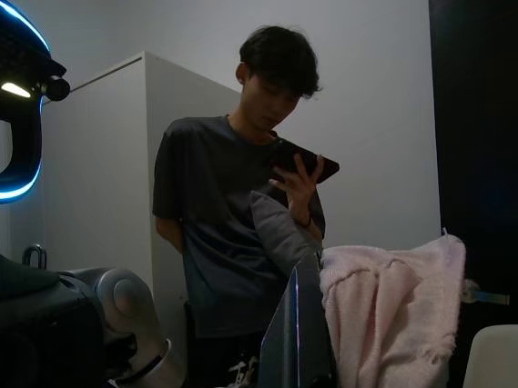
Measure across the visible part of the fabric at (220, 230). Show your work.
Actual span ~ 57.1 cm
Edges: (220, 116), (220, 336)
Apparent span = 336 - 116 = 220 px
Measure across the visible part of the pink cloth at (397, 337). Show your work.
Actual span ~ 2.4 cm
Edges: (332, 344), (455, 331)
Apparent span = sqrt((455 - 332)**2 + (344 - 331)**2) = 124 px
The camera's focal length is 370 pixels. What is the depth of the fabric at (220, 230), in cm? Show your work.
Depth = focal length * actual span / apparent span = 370 * 57.1 / 220 = 96.0 cm
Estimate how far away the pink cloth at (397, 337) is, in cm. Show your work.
Depth = focal length * actual span / apparent span = 370 * 2.4 / 124 = 7.2 cm
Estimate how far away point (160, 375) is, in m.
0.352
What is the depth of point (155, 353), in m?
0.348
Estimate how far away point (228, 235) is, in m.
0.936
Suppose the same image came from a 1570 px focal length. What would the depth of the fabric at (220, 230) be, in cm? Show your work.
Depth = focal length * actual span / apparent span = 1570 * 57.1 / 220 = 407.5 cm
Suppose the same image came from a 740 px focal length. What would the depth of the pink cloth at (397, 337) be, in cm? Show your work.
Depth = focal length * actual span / apparent span = 740 * 2.4 / 124 = 14.3 cm
